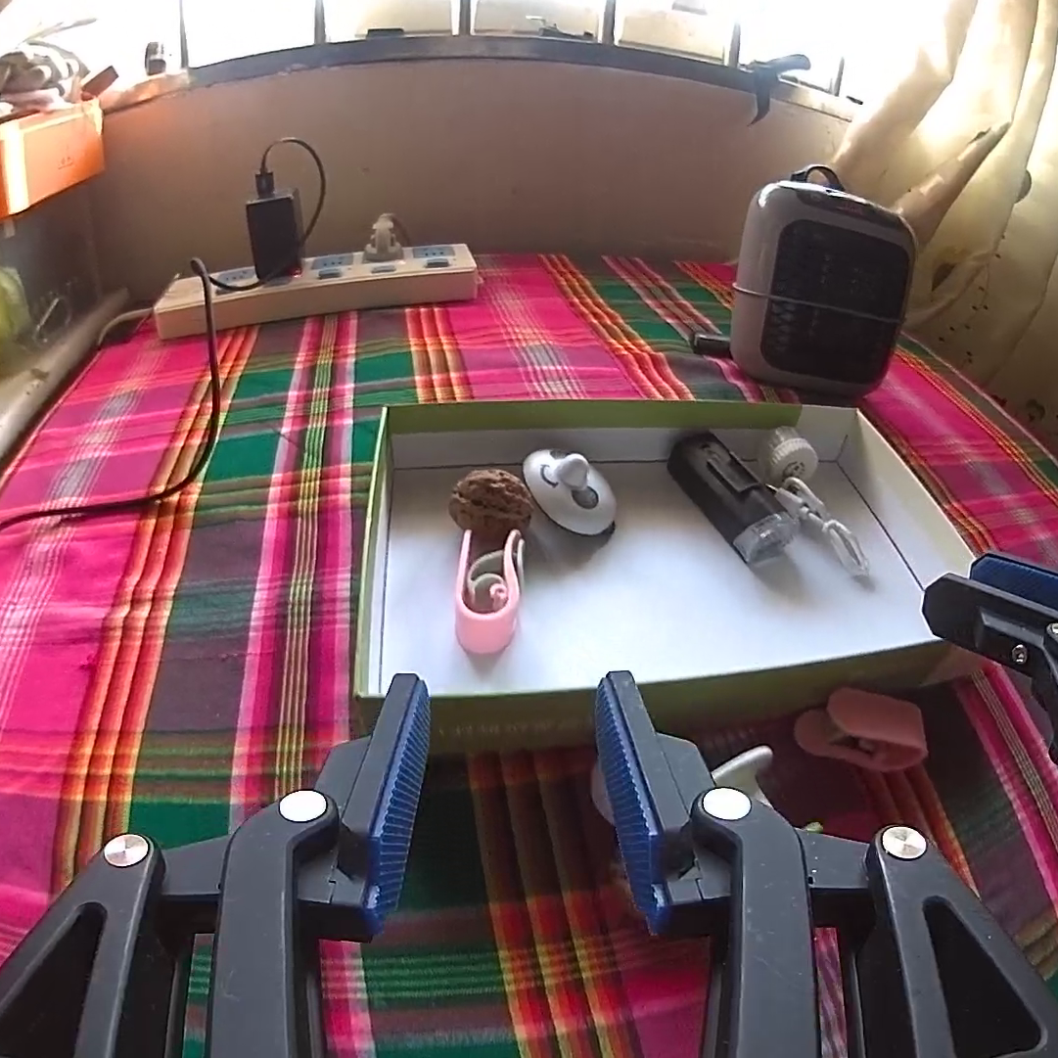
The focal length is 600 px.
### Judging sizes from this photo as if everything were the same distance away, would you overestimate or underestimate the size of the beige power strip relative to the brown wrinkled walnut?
underestimate

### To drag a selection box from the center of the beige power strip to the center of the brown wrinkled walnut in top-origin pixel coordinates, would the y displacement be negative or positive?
positive

